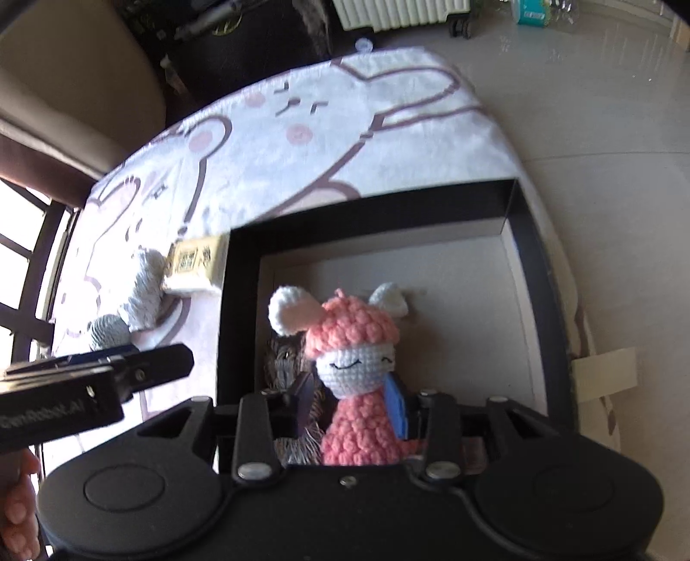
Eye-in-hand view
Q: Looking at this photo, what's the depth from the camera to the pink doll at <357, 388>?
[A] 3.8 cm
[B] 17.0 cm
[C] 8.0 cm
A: B
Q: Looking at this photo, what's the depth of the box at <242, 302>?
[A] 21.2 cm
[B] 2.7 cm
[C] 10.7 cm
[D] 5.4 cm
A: A
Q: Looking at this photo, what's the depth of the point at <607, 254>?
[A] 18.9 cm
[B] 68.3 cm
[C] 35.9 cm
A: C
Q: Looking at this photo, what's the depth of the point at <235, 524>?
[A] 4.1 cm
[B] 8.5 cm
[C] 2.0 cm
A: A
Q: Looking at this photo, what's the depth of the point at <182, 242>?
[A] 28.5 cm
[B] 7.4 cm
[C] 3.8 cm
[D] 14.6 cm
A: A
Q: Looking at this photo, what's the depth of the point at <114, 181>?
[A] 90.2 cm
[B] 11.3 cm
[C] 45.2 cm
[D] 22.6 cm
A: C
